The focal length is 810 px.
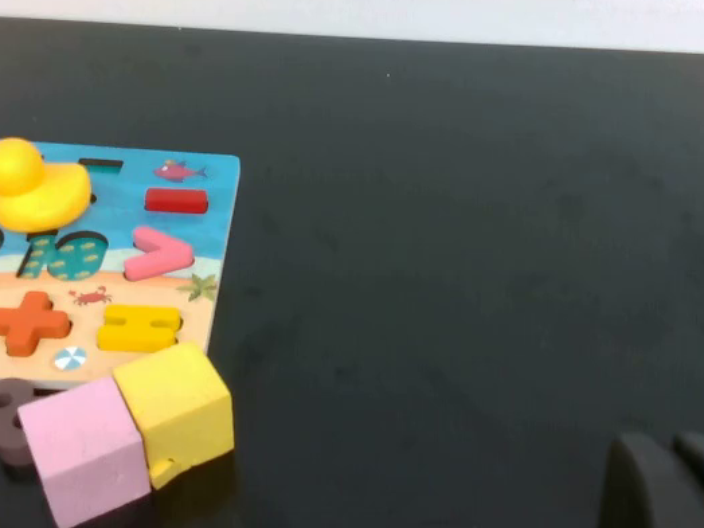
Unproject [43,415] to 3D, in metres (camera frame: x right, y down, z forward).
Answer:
(-0.094, 0.046, 0.246)

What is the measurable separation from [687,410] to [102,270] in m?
0.24

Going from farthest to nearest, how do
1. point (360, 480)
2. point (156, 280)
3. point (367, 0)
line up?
1. point (367, 0)
2. point (156, 280)
3. point (360, 480)

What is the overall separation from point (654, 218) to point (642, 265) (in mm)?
40

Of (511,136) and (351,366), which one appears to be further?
(511,136)

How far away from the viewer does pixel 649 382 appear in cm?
32.4

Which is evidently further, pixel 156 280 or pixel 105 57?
pixel 105 57

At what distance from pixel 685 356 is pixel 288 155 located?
0.21 meters

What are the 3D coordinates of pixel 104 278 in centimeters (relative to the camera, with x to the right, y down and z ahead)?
(-10.2, 0.6, 33.4)

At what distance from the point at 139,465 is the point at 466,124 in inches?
11.17

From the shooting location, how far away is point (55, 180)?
346 mm

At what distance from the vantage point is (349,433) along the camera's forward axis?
292mm

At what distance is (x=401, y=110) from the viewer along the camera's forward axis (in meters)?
0.47

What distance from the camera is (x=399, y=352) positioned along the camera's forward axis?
323 millimetres

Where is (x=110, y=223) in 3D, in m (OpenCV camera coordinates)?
(-0.108, -0.018, 0.362)

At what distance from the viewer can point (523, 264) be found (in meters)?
0.37

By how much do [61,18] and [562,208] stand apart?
0.34 meters

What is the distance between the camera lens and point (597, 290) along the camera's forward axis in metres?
0.36

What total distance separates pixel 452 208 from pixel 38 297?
0.639 ft

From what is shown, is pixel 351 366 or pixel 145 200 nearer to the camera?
pixel 351 366

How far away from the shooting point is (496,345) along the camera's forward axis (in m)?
0.33

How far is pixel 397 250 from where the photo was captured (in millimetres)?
371

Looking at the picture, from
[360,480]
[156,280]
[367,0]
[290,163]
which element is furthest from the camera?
[367,0]
